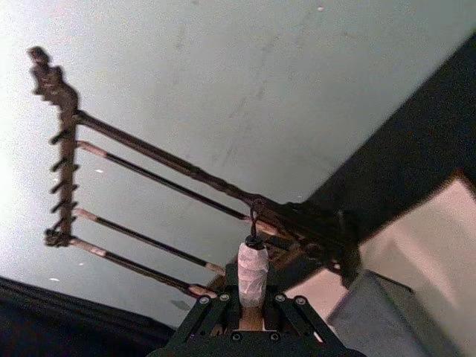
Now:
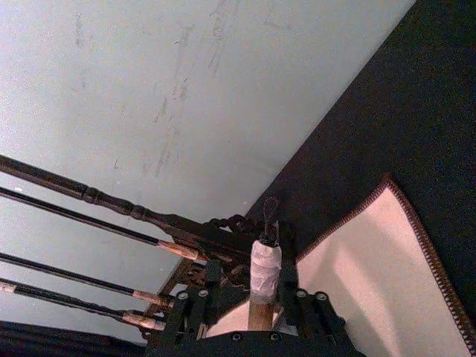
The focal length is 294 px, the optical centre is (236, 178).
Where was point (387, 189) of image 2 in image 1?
[456, 182]
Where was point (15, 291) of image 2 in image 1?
[105, 256]
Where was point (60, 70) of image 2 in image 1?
[158, 69]
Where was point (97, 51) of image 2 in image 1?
[192, 54]
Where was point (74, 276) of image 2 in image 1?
[160, 244]
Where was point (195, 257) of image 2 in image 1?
[274, 233]
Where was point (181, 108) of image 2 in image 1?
[256, 106]
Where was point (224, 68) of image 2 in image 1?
[301, 73]
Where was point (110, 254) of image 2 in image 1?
[166, 237]
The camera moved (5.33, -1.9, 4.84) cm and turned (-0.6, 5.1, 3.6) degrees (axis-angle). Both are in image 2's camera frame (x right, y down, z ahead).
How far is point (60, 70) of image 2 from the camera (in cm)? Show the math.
Same point in image 1: (158, 69)
Lens distortion: small
Corrected for the turn = (158, 69) rotated by (0.6, -5.1, -3.6) degrees = (122, 68)
Disparity in x = 122 − 60 = 62 px
Pixels from centre = 122 − 236 = -114 px
Depth = (focal length × move right − pixels from centre × move ahead) / disparity = (294 × 5.33 − (-114) × 4.84) / 62 = (1567.02 − (-551.76)) / 62 = 2118.78 / 62 = 34.2 cm
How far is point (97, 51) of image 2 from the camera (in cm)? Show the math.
Same point in image 1: (192, 54)
Lens distortion: small
Corrected for the turn = (192, 54) rotated by (0.6, -5.1, -3.6) degrees = (157, 52)
Disparity in x = 157 − 97 = 60 px
Pixels from centre = 157 − 236 = -79 px
Depth = (focal length × move right − pixels from centre × move ahead) / disparity = (294 × 5.33 − (-79) × 4.84) / 60 = (1567.02 − (-382.36)) / 60 = 1949.38 / 60 = 32.5 cm
